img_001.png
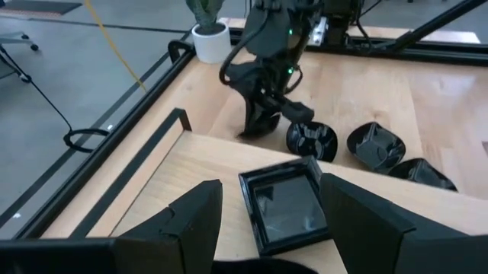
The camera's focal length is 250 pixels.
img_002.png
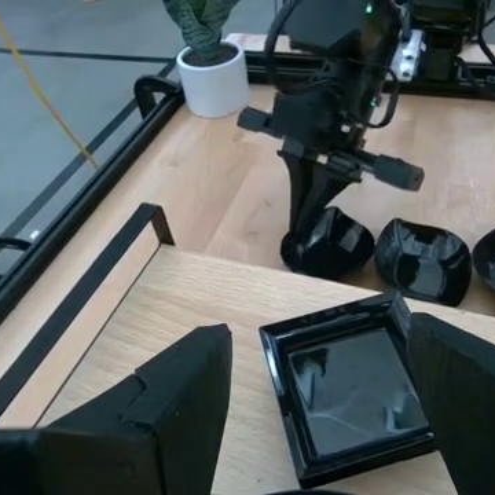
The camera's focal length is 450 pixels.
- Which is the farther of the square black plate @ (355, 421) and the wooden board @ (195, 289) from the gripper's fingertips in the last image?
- The wooden board.
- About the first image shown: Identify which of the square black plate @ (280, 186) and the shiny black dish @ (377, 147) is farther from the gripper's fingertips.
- The shiny black dish.
